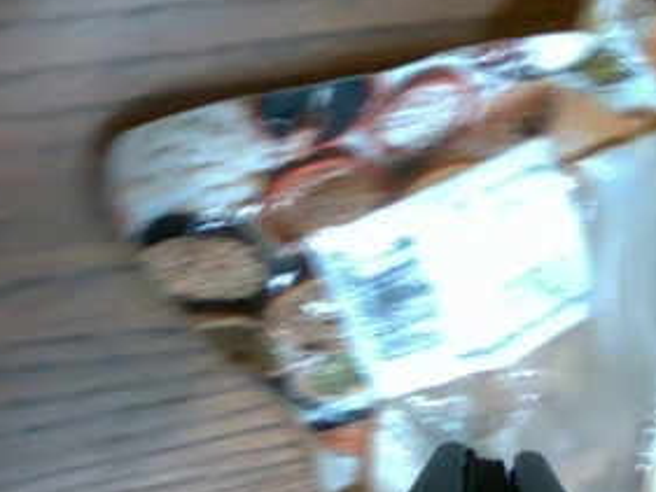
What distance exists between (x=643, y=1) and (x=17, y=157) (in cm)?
13.1

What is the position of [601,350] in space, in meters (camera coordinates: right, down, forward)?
(0.068, 0.027, 0.181)

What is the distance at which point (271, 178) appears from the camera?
148 millimetres

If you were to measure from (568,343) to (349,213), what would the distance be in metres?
0.066

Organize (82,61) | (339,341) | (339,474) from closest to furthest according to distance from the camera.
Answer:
(82,61), (339,341), (339,474)

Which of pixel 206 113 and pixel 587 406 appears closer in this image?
pixel 206 113

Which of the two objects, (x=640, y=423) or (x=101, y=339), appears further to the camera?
(x=640, y=423)

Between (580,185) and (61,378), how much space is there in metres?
0.112

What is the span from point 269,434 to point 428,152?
2.86 inches

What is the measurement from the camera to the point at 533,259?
16.5cm

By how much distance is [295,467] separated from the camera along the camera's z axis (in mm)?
182

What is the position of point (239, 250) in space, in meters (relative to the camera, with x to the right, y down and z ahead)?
(-0.016, 0.001, 0.150)

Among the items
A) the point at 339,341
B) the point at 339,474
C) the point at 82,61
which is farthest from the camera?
the point at 339,474

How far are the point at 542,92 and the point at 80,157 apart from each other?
0.092 meters

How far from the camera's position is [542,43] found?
0.523 ft

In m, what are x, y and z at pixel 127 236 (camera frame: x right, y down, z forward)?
(-0.036, -0.002, 0.150)

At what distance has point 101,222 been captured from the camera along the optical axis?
0.486 feet

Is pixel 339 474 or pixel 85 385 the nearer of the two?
pixel 85 385

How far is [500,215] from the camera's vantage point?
0.160 metres

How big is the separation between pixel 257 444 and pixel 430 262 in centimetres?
5.7

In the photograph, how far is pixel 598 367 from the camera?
183mm

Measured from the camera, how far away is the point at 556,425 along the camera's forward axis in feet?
0.599

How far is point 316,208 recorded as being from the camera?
0.494ft
